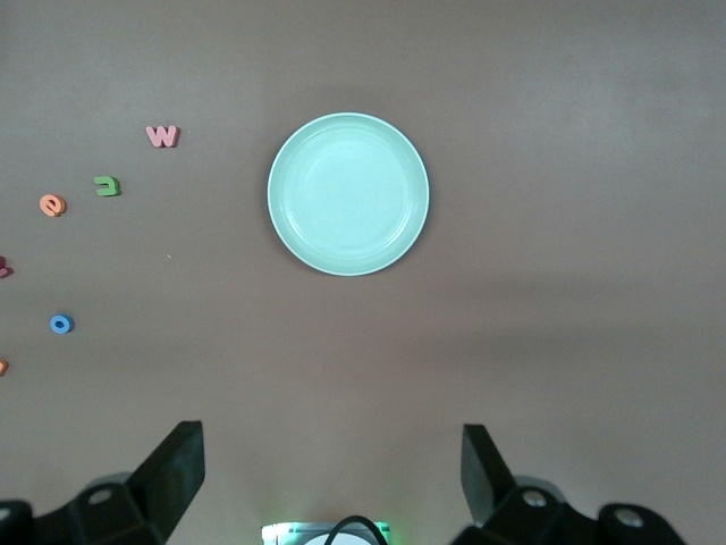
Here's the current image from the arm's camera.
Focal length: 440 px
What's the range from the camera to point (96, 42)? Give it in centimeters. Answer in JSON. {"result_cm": 51.4}
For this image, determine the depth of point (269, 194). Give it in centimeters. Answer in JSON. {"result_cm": 53.5}
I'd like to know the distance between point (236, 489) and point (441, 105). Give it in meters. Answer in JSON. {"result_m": 0.616}
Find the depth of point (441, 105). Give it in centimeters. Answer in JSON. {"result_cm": 54.3}
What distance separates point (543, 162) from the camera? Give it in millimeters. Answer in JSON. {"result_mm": 563}
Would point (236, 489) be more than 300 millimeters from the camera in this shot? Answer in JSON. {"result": true}
